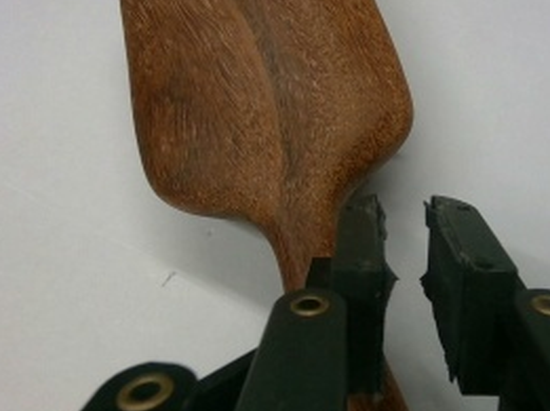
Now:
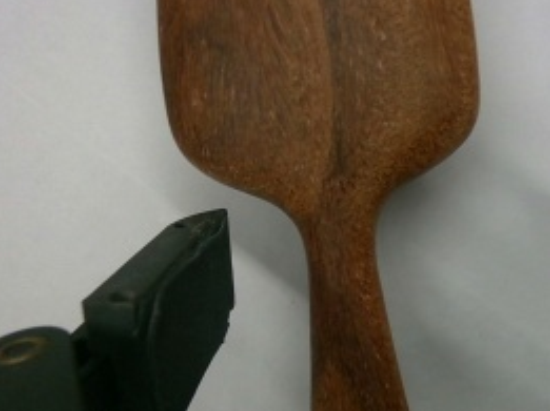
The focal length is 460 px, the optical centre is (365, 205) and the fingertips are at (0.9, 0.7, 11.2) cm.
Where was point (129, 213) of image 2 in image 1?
[120, 277]
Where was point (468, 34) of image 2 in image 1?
[389, 52]
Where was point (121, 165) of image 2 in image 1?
[112, 236]
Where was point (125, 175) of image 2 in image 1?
[116, 245]
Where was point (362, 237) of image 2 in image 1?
[323, 230]
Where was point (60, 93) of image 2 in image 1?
[57, 188]
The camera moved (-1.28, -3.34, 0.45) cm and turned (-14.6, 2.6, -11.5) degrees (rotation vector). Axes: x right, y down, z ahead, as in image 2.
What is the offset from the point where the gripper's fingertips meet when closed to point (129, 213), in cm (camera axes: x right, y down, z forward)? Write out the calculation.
In image 1: (120, 277)
Lens distortion: small
With the camera's turn undone = (120, 277) rotated by (14.6, -2.6, 11.5) degrees = (93, 106)
Shift in y = 106 − 213 = -107 px
Pixels from centre = 106 − 205 = -99 px
Depth = (focal length × move down − pixels from centre × move ahead) / shift = (460 × (-3.34) − (-99) × 0.45) / (-107) = (-1536.4 − (-44.55)) / (-107) = -1491.85 / (-107) = 13.9 cm
Right of the camera = (x − centre x) × depth / focal length = (129 − 365) × 13.9 / 460 = -7.1 cm
Down from the camera = (y − centre y) × depth / focal length = (213 − 205) × 13.9 / 460 = 0.2 cm
From the fingertips = (right, down, depth) − fingertips = (-7.1, 0.2, 13.9) − (0.9, 0.7, 11.2) = (-8.0, -0.5, 2.7) cm
Would the fingertips close on that exact spot? no
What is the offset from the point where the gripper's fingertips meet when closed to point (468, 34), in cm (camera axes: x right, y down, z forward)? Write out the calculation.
In image 1: (389, 52)
Lens distortion: small
With the camera's turn undone = (389, 52) rotated by (14.6, -2.6, 11.5) degrees = (416, -85)
Shift in y = -85 − 34 = -119 px
Pixels from centre = -85 − 205 = -290 px
Depth = (focal length × move down − pixels from centre × move ahead) / shift = (460 × (-3.34) − (-290) × 0.45) / (-119) = (-1536.4 − (-130.5)) / (-119) = -1405.9 / (-119) = 11.8 cm
Right of the camera = (x − centre x) × depth / focal length = (468 − 365) × 11.8 / 460 = 2.6 cm
Down from the camera = (y − centre y) × depth / focal length = (34 − 205) × 11.8 / 460 = -4.4 cm
From the fingertips = (right, down, depth) − fingertips = (2.6, -4.4, 11.8) − (0.9, 0.7, 11.2) = (1.7, -5.1, 0.6) cm
Would the fingertips close on that exact spot? no
